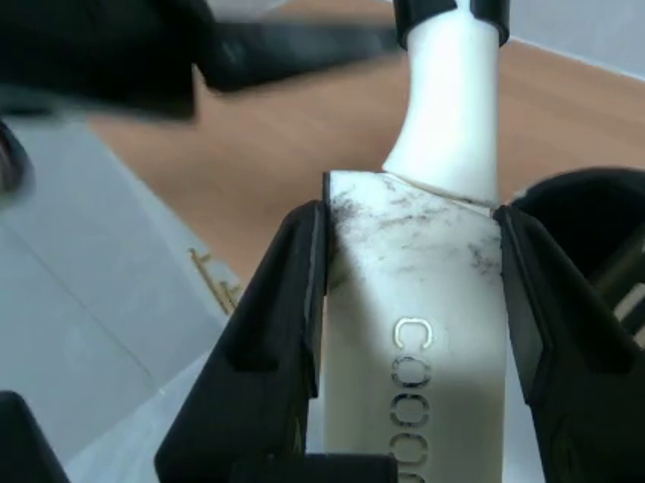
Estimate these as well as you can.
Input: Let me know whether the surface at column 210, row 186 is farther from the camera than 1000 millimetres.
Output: Nope.
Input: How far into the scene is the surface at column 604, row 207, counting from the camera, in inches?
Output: That's 11.1 inches.
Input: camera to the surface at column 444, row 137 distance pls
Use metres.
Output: Roughly 0.122 metres.
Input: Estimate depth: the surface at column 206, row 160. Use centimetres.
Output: Estimated at 72.2 centimetres.
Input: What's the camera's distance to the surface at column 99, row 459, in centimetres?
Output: I'd say 130.9 centimetres.
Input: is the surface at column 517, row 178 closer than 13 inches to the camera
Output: Nope.
